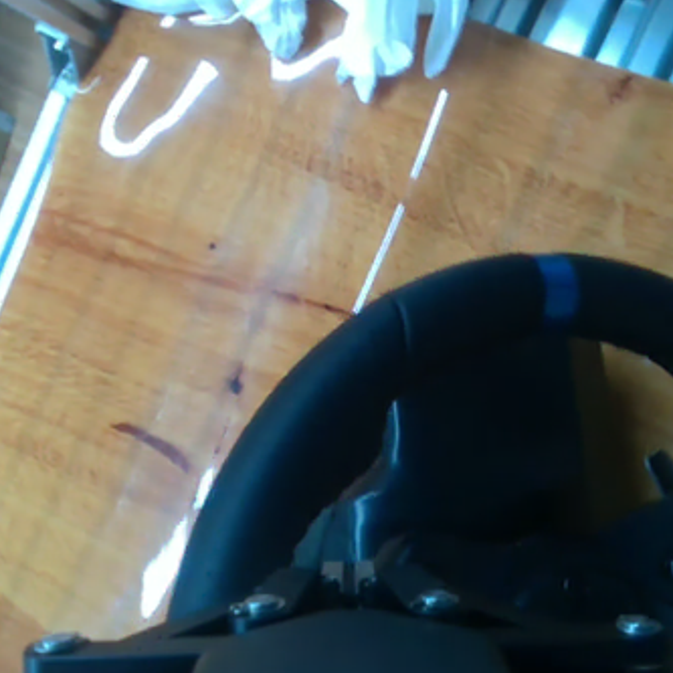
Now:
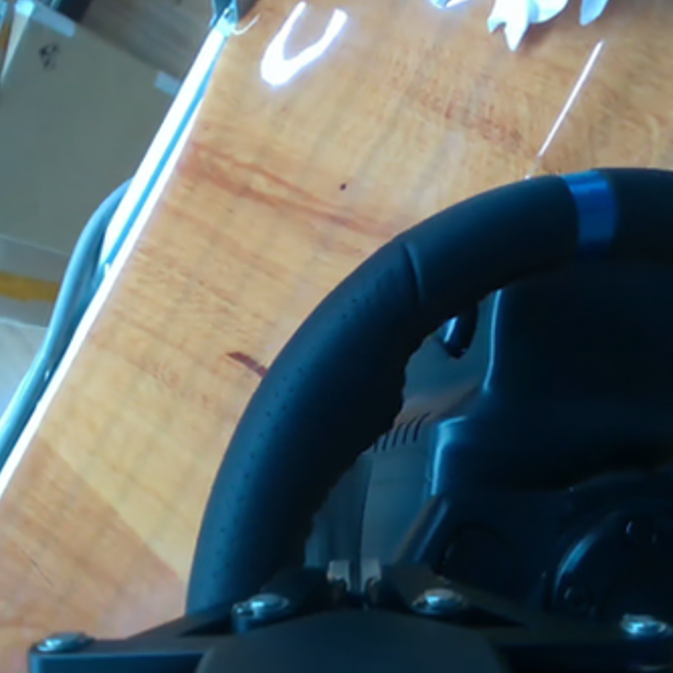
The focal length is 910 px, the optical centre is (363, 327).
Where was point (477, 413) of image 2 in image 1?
[389, 487]
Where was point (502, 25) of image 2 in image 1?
[350, 78]
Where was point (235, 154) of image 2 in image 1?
[94, 219]
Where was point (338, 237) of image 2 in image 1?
[214, 297]
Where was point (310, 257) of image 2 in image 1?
[187, 319]
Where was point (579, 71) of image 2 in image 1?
[428, 121]
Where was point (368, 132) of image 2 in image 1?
[230, 189]
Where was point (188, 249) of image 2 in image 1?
[56, 321]
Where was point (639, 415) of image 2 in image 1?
[533, 461]
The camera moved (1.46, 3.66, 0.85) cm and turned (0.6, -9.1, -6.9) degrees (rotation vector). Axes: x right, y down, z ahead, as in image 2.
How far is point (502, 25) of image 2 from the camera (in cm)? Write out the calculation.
Match in image 1: (350, 78)
Lens distortion: small
Corrected for the turn = (350, 78) rotated by (-0.6, 9.1, 6.9) degrees = (525, 94)
Disparity in y = 94 - 25 = 69 px
Pixels from centre = 94 - 327 = -233 px
Depth = (focal length × move down - pixels from centre × move ahead) / disparity = (910 × 3.66 - (-233) × 0.85) / 69 = (3330.6 - (-198.05)) / 69 = 3528.65 / 69 = 51.1 cm
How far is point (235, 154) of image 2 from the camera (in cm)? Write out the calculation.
Match in image 1: (94, 219)
Lens distortion: small
Corrected for the turn = (94, 219) rotated by (-0.6, 9.1, 6.9) degrees = (259, 210)
Disparity in y = 210 - 154 = 56 px
Pixels from centre = 210 - 327 = -117 px
Depth = (focal length × move down - pixels from centre × move ahead) / disparity = (910 × 3.66 - (-117) × 0.85) / 56 = (3330.6 - (-99.45)) / 56 = 3430.05 / 56 = 61.3 cm
